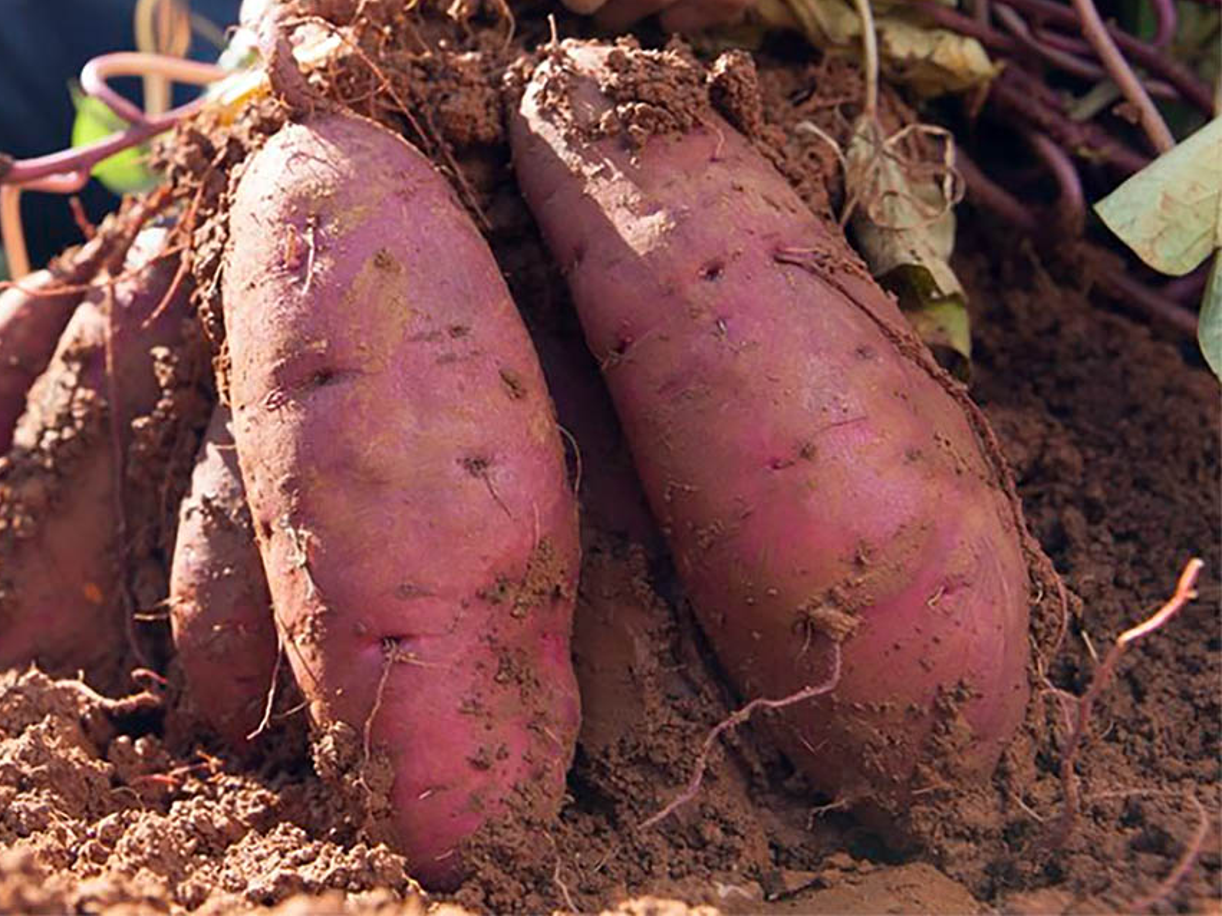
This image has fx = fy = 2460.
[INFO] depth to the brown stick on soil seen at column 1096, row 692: 484 mm
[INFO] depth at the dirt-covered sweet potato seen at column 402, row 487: 506 mm
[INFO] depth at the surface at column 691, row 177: 532 mm
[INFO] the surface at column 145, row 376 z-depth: 586 mm
